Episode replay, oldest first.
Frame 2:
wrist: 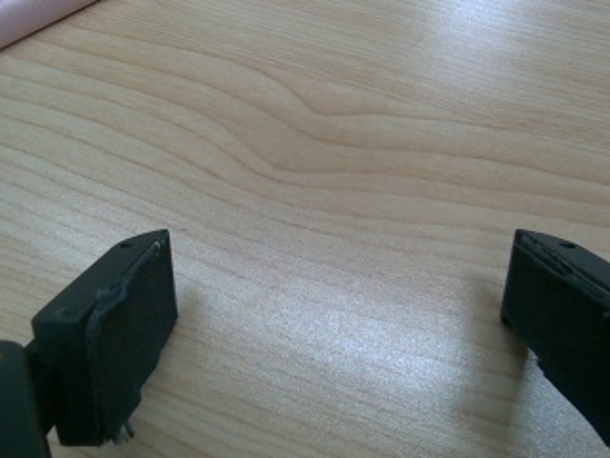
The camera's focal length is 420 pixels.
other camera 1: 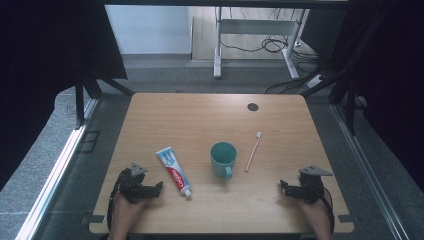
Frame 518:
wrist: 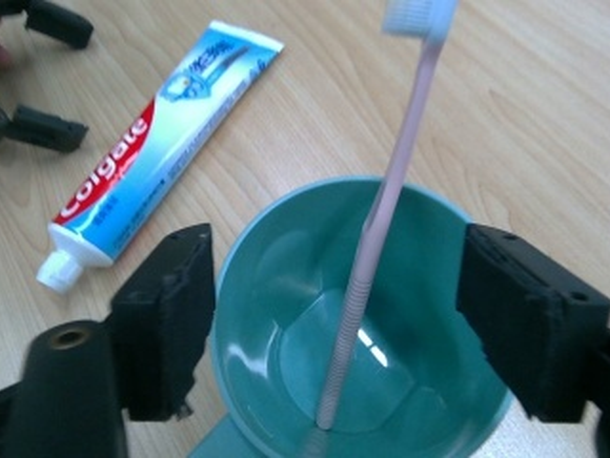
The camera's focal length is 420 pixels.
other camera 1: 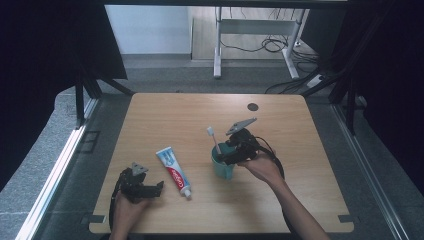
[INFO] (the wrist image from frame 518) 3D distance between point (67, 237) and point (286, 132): 140 millimetres.
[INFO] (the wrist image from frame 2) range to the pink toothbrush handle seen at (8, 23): 149 millimetres.
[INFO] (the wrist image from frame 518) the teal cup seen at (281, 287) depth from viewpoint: 178 millimetres.
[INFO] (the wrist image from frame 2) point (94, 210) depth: 119 millimetres.
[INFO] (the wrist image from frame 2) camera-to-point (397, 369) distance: 98 millimetres.
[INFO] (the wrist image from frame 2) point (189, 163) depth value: 126 millimetres.
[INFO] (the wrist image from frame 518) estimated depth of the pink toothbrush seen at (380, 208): 131 millimetres.
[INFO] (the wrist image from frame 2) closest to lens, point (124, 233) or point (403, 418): Point (403, 418).
